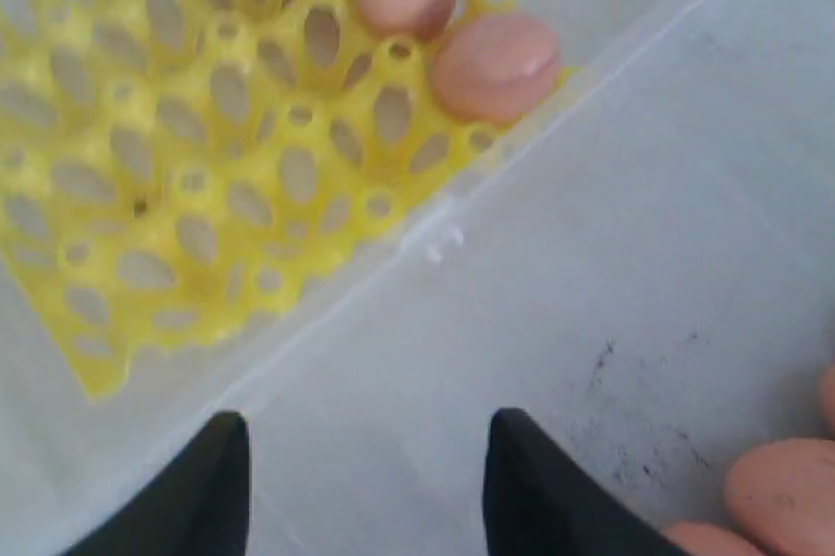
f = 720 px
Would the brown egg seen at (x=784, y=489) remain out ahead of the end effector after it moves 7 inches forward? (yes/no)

no

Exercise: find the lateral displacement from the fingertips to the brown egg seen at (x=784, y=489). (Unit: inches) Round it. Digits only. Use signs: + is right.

5

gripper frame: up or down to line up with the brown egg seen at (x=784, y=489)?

down

